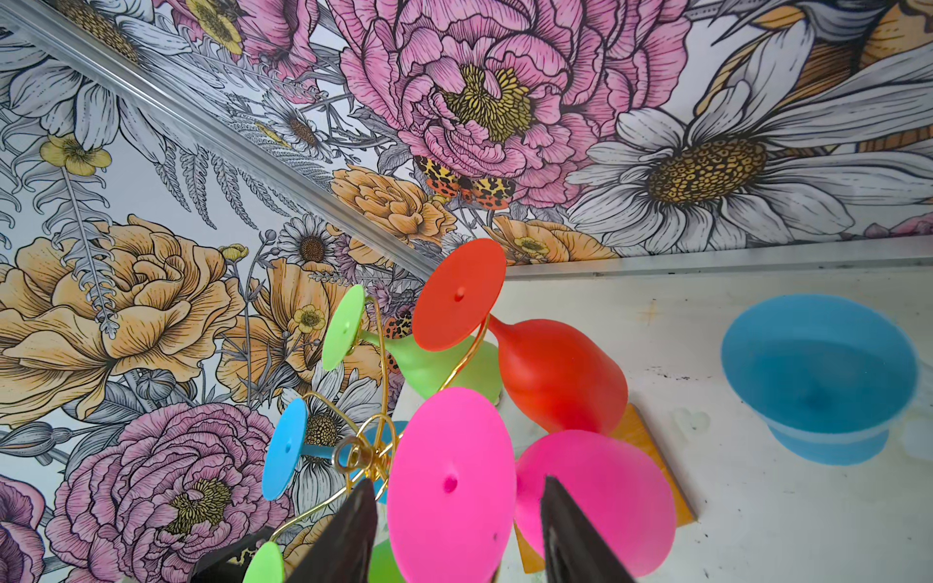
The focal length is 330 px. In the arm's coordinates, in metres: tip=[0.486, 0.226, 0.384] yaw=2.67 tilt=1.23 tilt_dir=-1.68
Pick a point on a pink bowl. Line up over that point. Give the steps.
Pink bowl: pixel (613, 480)
Where the gripper would land: (642, 522)
Gap right in the picture ≈ -0.005 m
Gap up in the picture ≈ 0.019 m
Picture right, in the arm's axes = (cos(yaw), sin(yaw)) = (cos(2.67), sin(2.67)) = (-0.891, 0.454)
Picture up, in the arm's axes = (-sin(yaw), cos(yaw)) = (-0.454, -0.891)
Move = gap right × picture right + gap up × picture up = -0.005 × (-0.891, 0.454) + 0.019 × (-0.454, -0.891) = (-0.004, -0.019) m
Target = tip + move = (0.486, 0.226) + (-0.004, -0.019) = (0.482, 0.207) m
Distance to move = √((-0.004)² + (-0.019)²) = 0.019 m
Lined up to begin with (within 0.02 m)? 0.019 < 0.02, so yes
